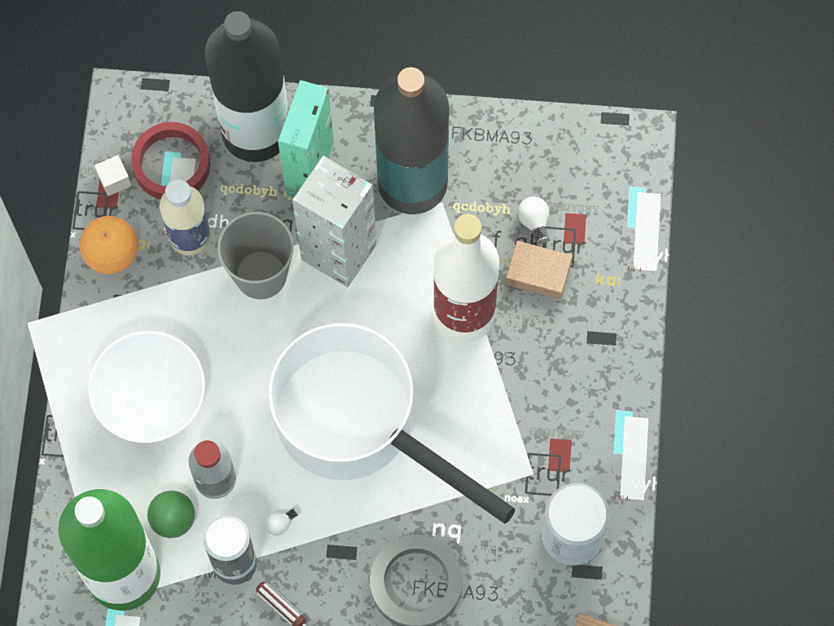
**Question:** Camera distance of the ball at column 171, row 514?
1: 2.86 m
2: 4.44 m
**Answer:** 1

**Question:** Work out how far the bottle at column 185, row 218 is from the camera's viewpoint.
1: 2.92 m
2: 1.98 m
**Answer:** 1

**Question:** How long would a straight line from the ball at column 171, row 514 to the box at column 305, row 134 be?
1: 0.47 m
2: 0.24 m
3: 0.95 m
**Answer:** 1

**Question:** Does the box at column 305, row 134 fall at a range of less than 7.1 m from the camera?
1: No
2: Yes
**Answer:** 2

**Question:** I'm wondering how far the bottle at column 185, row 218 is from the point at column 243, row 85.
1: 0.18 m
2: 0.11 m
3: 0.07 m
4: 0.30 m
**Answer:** 1

